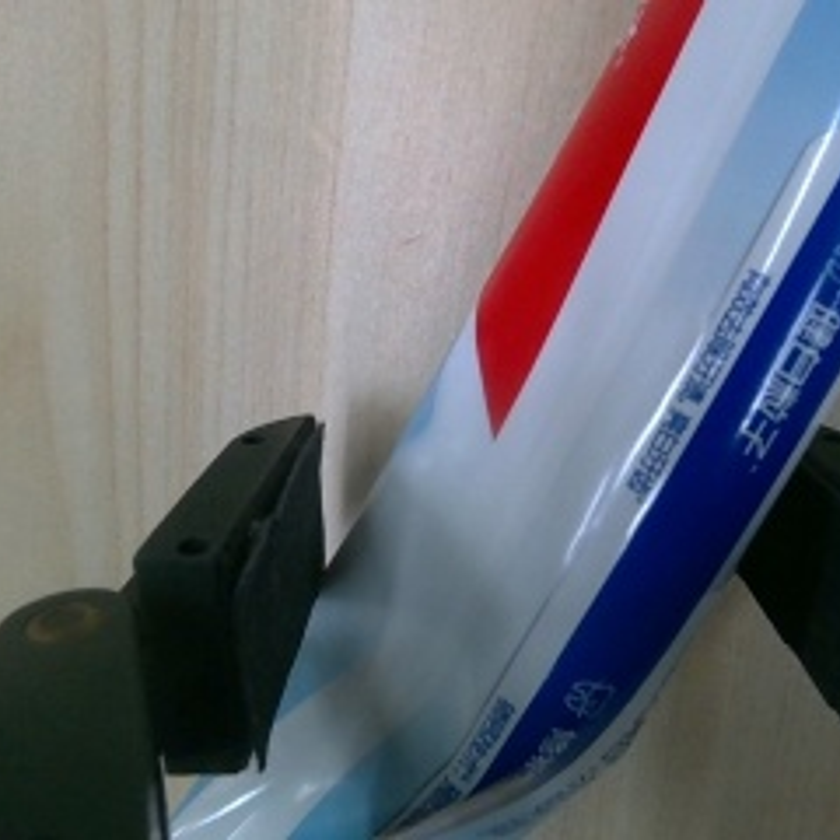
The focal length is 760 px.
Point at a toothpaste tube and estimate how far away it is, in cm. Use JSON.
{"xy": [768, 152], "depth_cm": 7.2}
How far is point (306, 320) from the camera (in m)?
0.117
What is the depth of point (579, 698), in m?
0.078
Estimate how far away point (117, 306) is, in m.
0.121
